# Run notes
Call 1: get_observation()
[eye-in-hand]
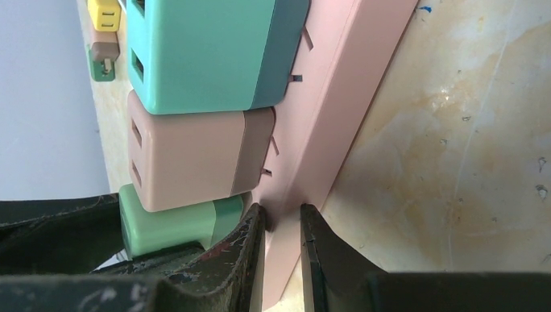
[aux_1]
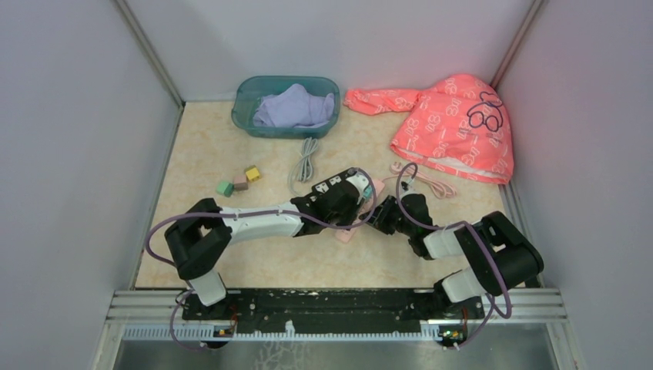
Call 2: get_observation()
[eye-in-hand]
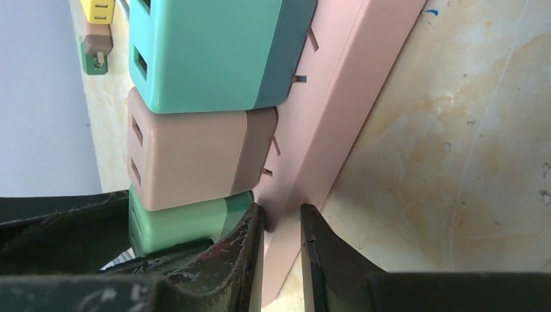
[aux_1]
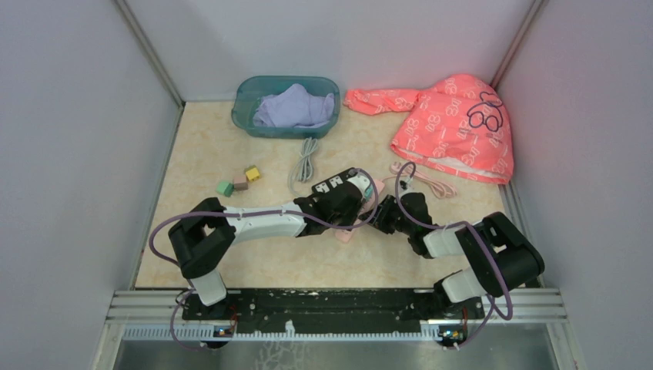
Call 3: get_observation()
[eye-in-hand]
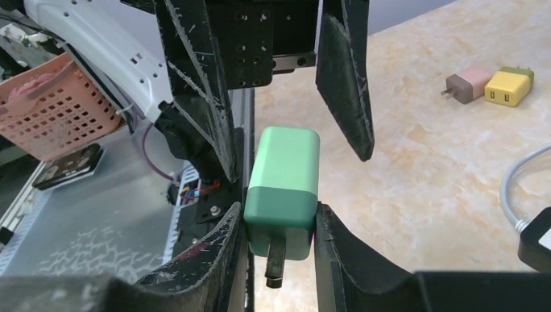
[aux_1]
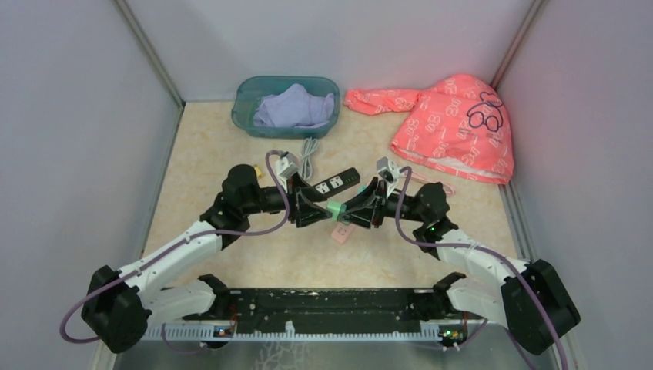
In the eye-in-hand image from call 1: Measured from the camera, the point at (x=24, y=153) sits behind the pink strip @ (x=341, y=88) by 56.3 cm.
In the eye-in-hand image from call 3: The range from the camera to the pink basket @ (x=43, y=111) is 79.7 cm.
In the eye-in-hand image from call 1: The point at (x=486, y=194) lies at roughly 9.6 cm from the camera.
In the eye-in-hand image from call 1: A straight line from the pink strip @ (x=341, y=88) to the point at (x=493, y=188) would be 5.4 cm long.
